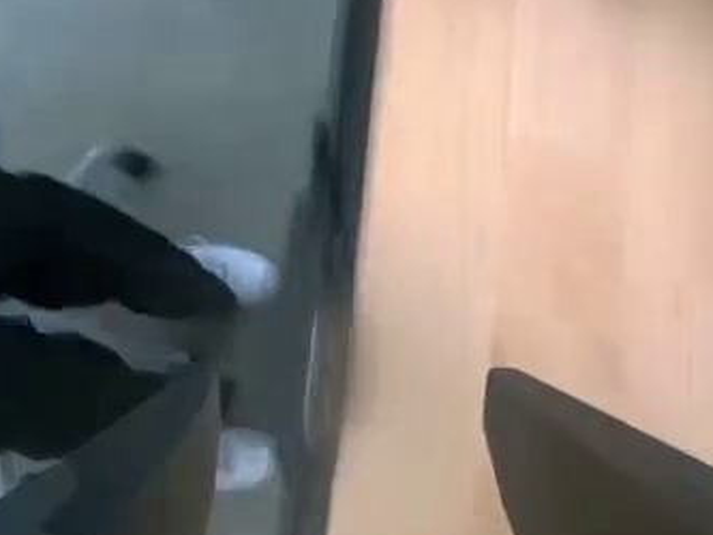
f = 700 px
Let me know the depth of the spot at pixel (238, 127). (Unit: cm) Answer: 123.6 centimeters
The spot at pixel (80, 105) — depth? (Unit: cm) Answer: 130.5 centimeters
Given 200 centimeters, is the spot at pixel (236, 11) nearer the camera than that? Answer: Yes
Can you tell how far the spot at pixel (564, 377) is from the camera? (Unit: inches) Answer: 10.7 inches
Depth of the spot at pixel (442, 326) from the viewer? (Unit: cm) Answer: 28.3 centimeters
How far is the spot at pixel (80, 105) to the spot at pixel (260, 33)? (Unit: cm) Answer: 38.0 centimeters
